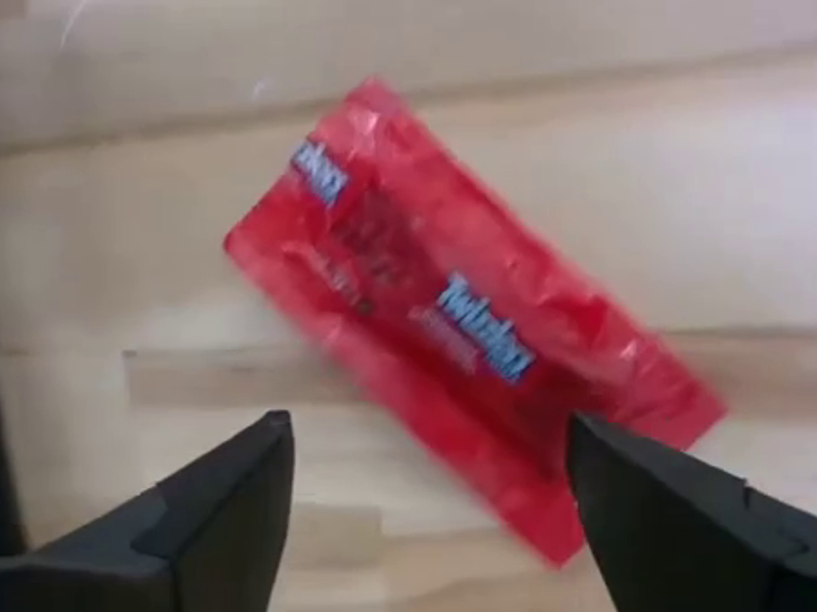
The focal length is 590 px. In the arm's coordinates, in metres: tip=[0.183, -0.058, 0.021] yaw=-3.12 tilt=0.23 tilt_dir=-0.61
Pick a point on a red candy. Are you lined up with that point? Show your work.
Red candy: pixel (475, 325)
Where the gripper would land: (445, 391)
Gap right in the picture: about 0.006 m
Gap up in the picture: about 0.016 m
Picture right, in the arm's axes = (cos(yaw), sin(yaw)) = (cos(-3.12), sin(-3.12)) = (-1.000, -0.022)
Picture up, in the arm's axes = (-sin(yaw), cos(yaw)) = (0.022, -1.000)
Move = gap right * picture right + gap up * picture up = 0.006 * (-1.000, -0.022) + 0.016 * (0.022, -1.000) = (-0.006, -0.016) m
New position = tip + move = (0.183, -0.058) + (-0.006, -0.016) = (0.177, -0.074) m
Length of the move = sqrt((-0.006)^2 + (-0.016)^2) = 0.017 m
Lined up (within 0.02 m)? 0.017 < 0.02, so yes
